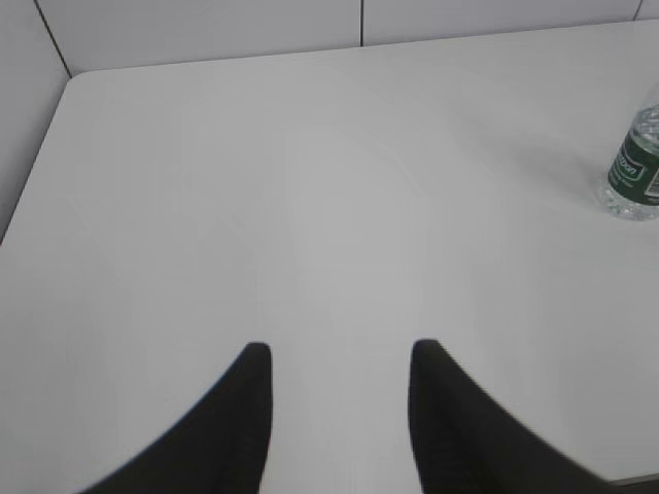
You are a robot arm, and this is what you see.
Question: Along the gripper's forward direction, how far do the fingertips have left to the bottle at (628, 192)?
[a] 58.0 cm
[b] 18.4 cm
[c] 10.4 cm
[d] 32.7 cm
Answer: d

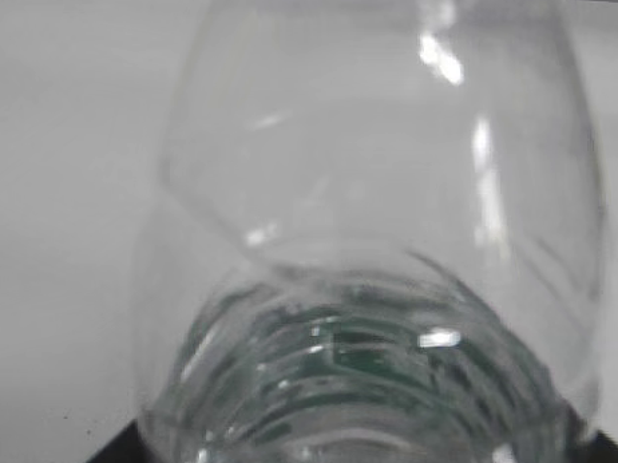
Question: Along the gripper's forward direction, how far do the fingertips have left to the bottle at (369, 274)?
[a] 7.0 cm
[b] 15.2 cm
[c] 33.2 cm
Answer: b

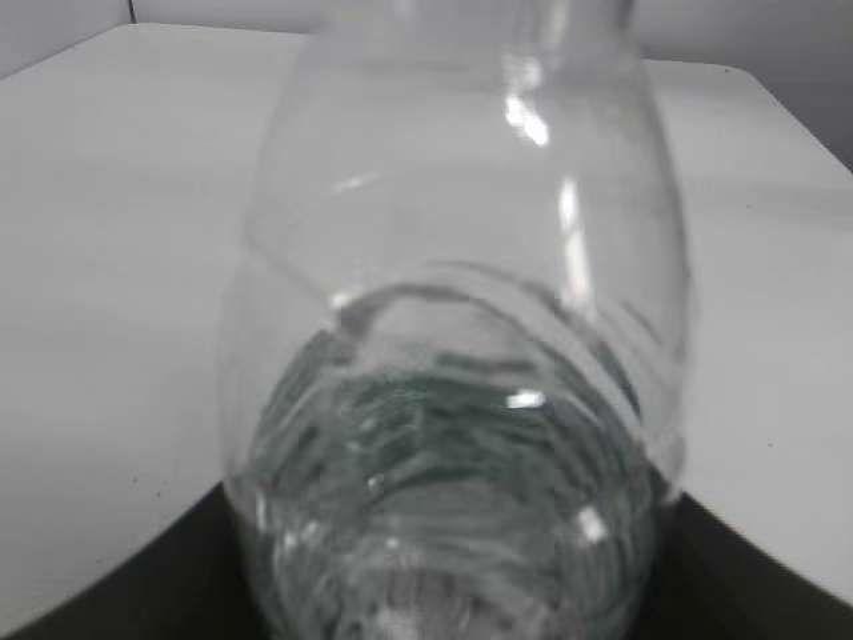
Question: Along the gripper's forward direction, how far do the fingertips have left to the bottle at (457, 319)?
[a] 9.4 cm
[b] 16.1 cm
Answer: b

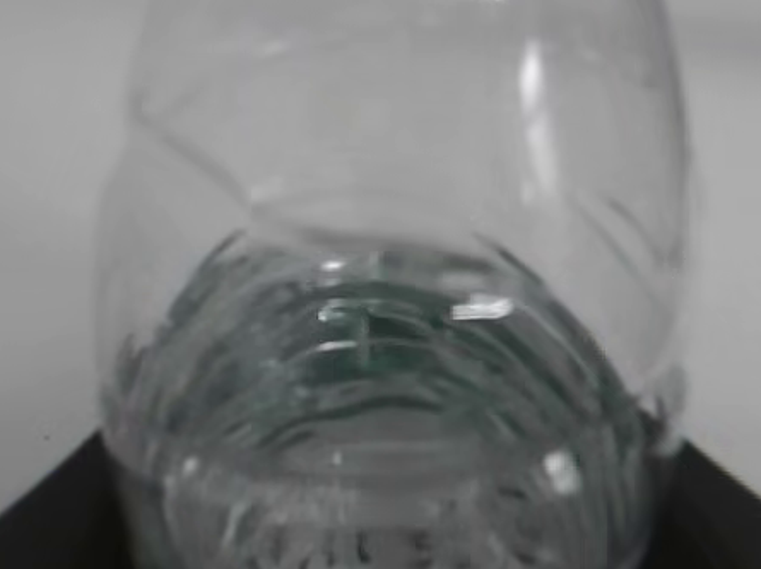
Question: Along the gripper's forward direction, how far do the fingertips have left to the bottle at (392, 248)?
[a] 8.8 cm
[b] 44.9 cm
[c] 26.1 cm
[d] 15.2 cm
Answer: d

